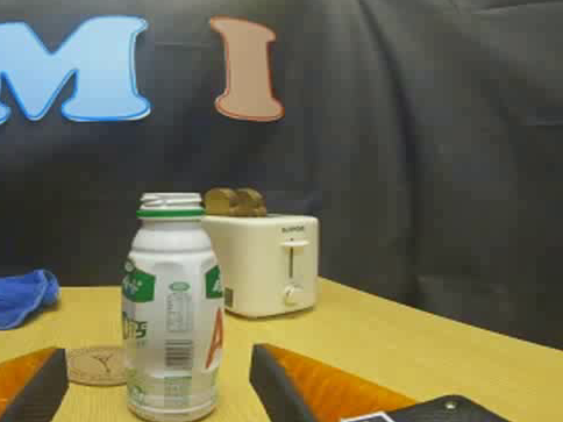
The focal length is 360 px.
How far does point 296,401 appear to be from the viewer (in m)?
0.099

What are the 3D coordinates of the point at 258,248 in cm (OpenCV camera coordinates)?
(-3.0, 5.5, 46.6)

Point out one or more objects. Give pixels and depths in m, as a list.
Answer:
- bottle [171, 314]: 0.200 m

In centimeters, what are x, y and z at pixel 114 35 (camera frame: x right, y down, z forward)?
(-27.0, -38.9, 53.1)

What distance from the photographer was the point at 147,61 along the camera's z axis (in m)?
0.568

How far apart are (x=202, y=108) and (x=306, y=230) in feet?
1.075

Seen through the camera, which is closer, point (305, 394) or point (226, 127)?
point (305, 394)

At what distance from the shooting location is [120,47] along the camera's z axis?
53.9 cm

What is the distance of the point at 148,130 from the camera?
1.892 feet

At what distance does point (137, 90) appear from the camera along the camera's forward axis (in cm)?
56.2

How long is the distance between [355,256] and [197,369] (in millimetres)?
622

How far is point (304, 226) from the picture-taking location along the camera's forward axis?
1.651 ft

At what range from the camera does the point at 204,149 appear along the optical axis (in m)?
0.634

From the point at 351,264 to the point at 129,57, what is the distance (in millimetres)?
666

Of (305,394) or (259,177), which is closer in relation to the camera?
(305,394)

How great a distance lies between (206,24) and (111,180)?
43.1cm

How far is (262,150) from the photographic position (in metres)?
0.699

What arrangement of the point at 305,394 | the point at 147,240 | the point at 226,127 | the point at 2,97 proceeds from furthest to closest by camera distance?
the point at 226,127, the point at 2,97, the point at 147,240, the point at 305,394
